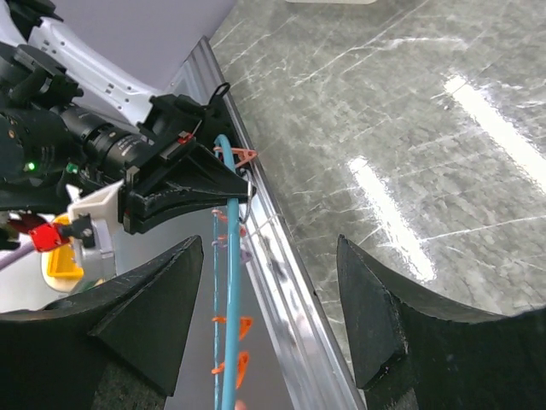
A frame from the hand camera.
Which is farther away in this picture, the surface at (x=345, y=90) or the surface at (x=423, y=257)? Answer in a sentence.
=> Given the surface at (x=345, y=90) and the surface at (x=423, y=257), the farther one from the lens is the surface at (x=345, y=90).
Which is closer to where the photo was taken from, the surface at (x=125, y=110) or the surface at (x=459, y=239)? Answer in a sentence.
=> The nearer to the camera, of the surface at (x=125, y=110) and the surface at (x=459, y=239), is the surface at (x=459, y=239).
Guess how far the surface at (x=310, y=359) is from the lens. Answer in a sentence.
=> Looking through the camera, the surface at (x=310, y=359) is about 42.5 cm away.
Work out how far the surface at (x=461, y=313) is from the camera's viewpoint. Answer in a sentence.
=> The surface at (x=461, y=313) lies at roughly 6.9 cm from the camera.
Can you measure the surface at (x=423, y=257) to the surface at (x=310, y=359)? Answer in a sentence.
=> The segment joining the surface at (x=423, y=257) and the surface at (x=310, y=359) has a length of 19.3 cm.
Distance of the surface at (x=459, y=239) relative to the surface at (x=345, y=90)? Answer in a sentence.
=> The distance separating the surface at (x=345, y=90) and the surface at (x=459, y=239) is roughly 25.2 cm.
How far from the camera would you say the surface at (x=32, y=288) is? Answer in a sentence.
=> Looking through the camera, the surface at (x=32, y=288) is about 195.2 cm away.
